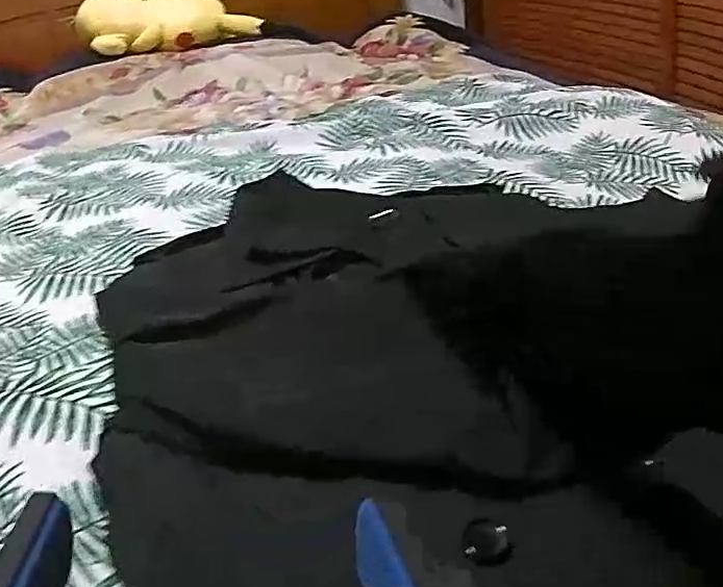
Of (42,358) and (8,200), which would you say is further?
(8,200)

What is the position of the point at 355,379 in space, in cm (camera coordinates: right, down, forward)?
(-0.3, 5.0, 37.2)

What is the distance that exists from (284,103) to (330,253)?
76.1 centimetres

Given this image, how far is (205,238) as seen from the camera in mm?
542

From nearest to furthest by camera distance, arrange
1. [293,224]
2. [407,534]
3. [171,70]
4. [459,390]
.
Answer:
[407,534], [459,390], [293,224], [171,70]

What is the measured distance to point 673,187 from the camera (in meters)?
0.703

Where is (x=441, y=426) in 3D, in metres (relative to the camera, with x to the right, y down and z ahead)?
(0.043, 0.069, 0.332)

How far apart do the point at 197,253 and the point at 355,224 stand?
0.144 meters

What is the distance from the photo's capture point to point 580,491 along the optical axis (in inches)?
11.56

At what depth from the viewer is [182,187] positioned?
72.3 cm

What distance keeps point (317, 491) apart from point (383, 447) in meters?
0.040

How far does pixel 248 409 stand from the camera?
329 mm

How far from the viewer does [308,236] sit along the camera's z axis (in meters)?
0.540

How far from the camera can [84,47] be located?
4.783 feet

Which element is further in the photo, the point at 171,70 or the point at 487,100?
the point at 171,70

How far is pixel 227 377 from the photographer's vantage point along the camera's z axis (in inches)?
14.06

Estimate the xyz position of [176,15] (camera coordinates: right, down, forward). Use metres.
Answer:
(-0.443, -0.729, 1.494)

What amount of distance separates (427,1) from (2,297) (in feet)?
6.407

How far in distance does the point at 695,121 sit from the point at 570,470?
0.700 m

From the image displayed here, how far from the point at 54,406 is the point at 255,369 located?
0.437ft

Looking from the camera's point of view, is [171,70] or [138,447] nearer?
[138,447]

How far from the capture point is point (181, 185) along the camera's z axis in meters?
0.733

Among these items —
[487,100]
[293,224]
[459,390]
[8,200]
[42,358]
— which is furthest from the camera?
[487,100]
